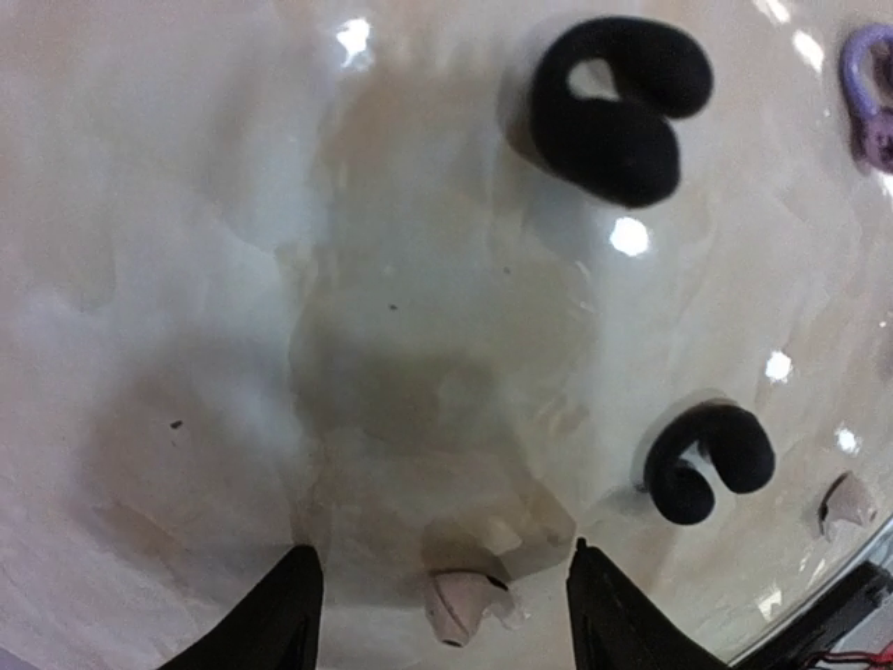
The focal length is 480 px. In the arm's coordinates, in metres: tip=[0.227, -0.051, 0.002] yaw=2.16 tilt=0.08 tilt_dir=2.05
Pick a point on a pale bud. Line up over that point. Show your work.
Pale bud: at (461, 603)
Spot straight below the gripper: (444, 574)
Error right in the picture ≈ 0.003 m
Error up in the picture ≈ -0.003 m
Picture right, in the arm's axes = (cos(yaw), sin(yaw)) = (cos(2.16), sin(2.16)) = (-0.556, 0.831)
Picture up, in the arm's axes = (-sin(yaw), cos(yaw)) = (-0.831, -0.556)
Move = error right * picture right + error up * picture up = 0.003 * (-0.556, 0.831) + (-0.003) * (-0.831, -0.556) = (0.001, 0.004) m
Target = tip + move = (0.227, -0.051) + (0.001, 0.004) = (0.228, -0.047) m
Distance to move = sqrt(0.001^2 + 0.004^2) = 0.004 m
Lined up before the move (within 0.02 m)? 0.004 < 0.02, so yes
